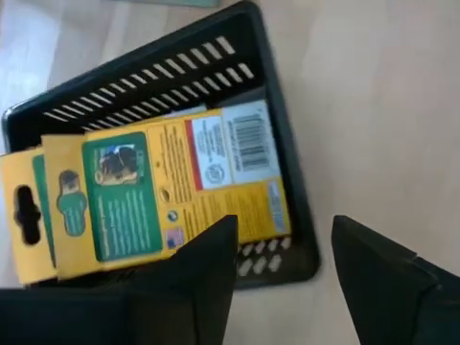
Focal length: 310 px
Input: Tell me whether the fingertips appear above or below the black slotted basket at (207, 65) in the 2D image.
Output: below
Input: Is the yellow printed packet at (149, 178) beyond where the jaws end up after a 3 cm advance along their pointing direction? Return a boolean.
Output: true
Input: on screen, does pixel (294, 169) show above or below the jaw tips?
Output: above
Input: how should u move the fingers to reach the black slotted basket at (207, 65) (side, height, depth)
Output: 3.4 cm left; 5.4 cm up; 6.4 cm forward
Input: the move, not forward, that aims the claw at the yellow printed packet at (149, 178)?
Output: 6.4 cm left; 0.0 cm up
